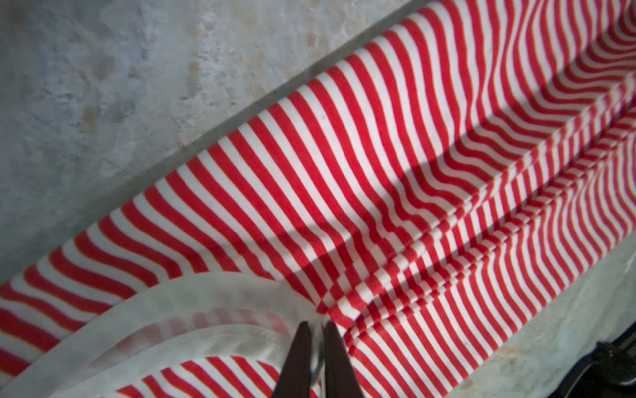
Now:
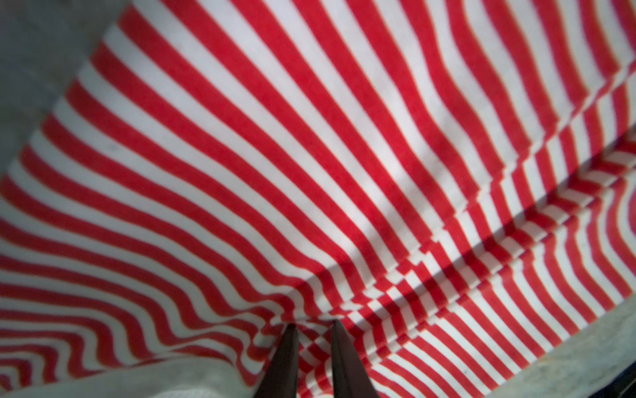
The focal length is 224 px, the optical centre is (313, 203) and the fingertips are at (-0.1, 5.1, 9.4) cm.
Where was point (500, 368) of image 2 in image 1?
[490, 340]
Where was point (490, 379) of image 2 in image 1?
[483, 349]
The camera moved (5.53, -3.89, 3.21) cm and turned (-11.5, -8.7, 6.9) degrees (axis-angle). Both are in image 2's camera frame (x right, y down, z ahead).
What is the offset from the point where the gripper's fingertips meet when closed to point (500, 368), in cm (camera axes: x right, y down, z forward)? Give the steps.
In image 1: (490, 340)
Lens distortion: small
With the camera's turn undone = (490, 340) rotated by (11.5, 8.7, -6.9) degrees = (546, 275)
Parallax in y = 275 - 368 = -93 px
Pixels from centre = 275 - 203 = 72 px
Depth = (focal length * move down - pixels from centre * move ahead) / parallax = (224 * (-3.89) - 72 * 3.21) / (-93) = (-871.36 - 231.12) / (-93) = -1102.48 / (-93) = 11.9 cm
Right of the camera: about 10.1 cm
Down from the camera: about 8.2 cm
Offset = (right, down, depth) - fingertips = (10.1, 8.2, 11.9) - (-0.1, 5.1, 9.4) = (10.2, 3.1, 2.5) cm
Would the fingertips close on that exact spot? no
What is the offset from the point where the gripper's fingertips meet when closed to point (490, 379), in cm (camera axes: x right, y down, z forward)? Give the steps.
In image 1: (483, 349)
Lens distortion: small
With the camera's turn undone = (483, 349) rotated by (11.5, 8.7, -6.9) degrees = (537, 283)
Parallax in y = 283 - 379 = -96 px
Pixels from centre = 283 - 203 = 80 px
Depth = (focal length * move down - pixels from centre * move ahead) / parallax = (224 * (-3.89) - 80 * 3.21) / (-96) = (-871.36 - 256.8) / (-96) = -1128.16 / (-96) = 11.8 cm
Right of the camera: about 9.4 cm
Down from the camera: about 8.7 cm
Offset = (right, down, depth) - fingertips = (9.4, 8.7, 11.8) - (-0.1, 5.1, 9.4) = (9.5, 3.6, 2.4) cm
Would the fingertips close on that exact spot? no
